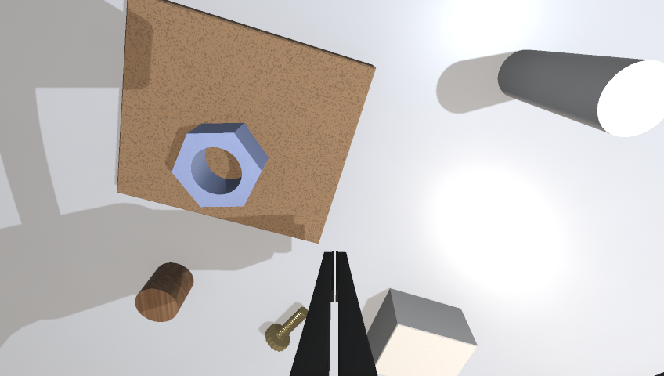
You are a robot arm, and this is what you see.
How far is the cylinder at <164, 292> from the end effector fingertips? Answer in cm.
about 12.9 cm

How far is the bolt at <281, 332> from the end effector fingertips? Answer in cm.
about 12.7 cm

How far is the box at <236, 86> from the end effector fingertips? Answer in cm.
about 9.7 cm

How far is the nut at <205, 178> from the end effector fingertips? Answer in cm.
about 8.2 cm

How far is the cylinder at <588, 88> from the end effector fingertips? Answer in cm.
about 11.4 cm

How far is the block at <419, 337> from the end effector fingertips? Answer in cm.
about 10.9 cm

